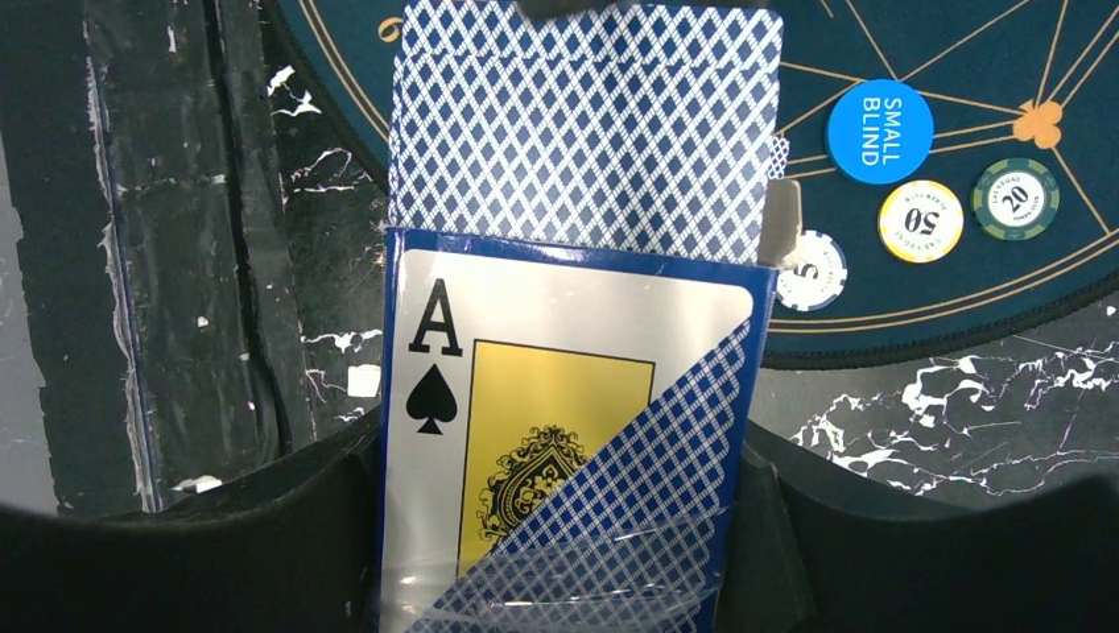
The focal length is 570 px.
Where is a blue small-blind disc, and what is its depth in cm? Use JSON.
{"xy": [882, 131], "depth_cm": 27.4}
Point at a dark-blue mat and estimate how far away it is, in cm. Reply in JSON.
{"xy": [924, 54], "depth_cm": 27.6}
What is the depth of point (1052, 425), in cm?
28.7
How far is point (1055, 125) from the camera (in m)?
0.275
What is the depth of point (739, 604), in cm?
9.6
